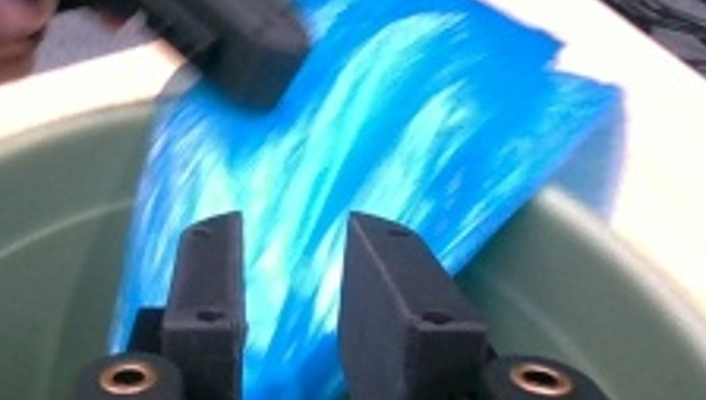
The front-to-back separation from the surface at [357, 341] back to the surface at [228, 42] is 6.8 cm.
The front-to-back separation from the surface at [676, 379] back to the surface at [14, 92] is 33.7 cm.
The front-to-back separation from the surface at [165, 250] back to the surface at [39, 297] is 3.2 cm.
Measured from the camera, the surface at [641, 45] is 55.7 cm away.
